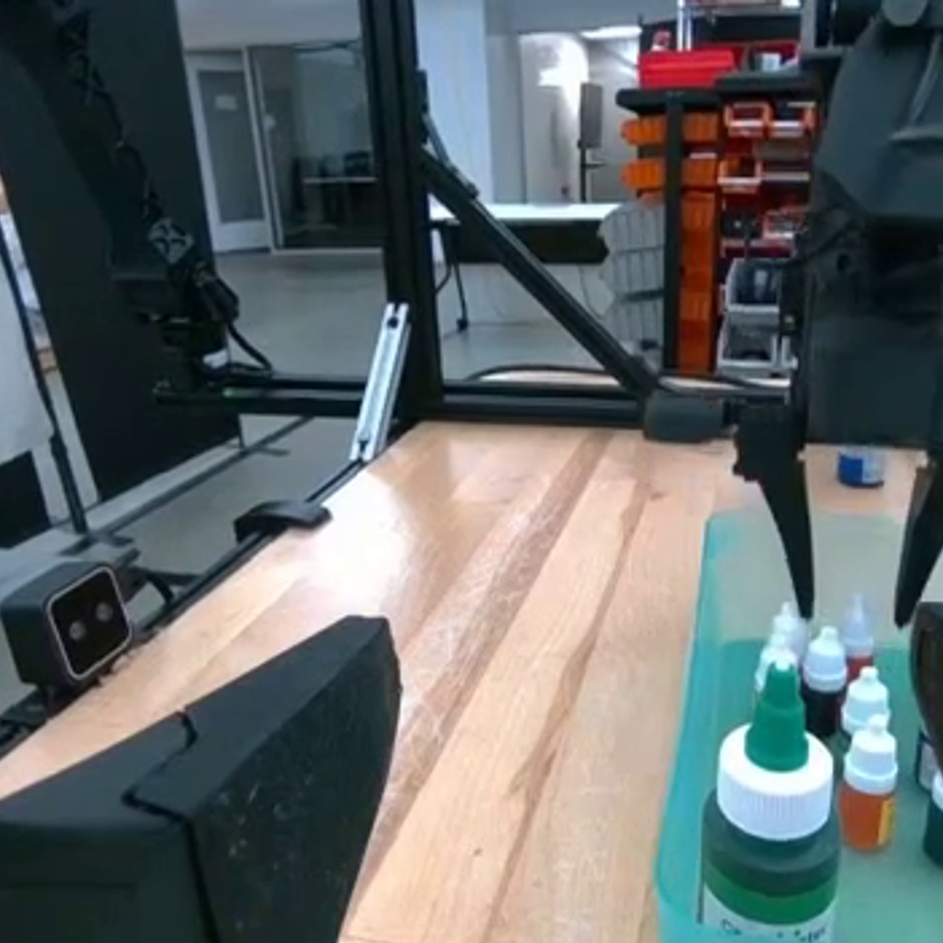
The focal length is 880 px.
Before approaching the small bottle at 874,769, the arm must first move 9.1 cm to the right and 13.5 cm down.
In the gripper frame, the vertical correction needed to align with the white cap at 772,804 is 9.2 cm down.
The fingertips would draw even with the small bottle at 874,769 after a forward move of 14.4 cm.
